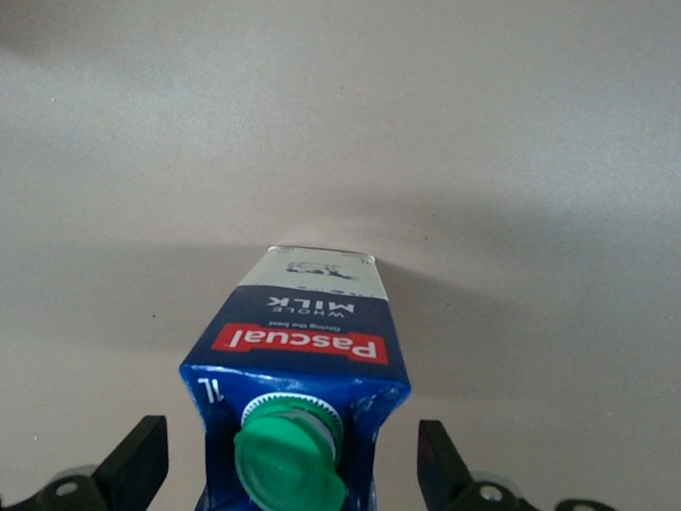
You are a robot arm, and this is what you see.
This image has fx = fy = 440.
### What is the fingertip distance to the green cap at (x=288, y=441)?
Around 4.7 centimetres.

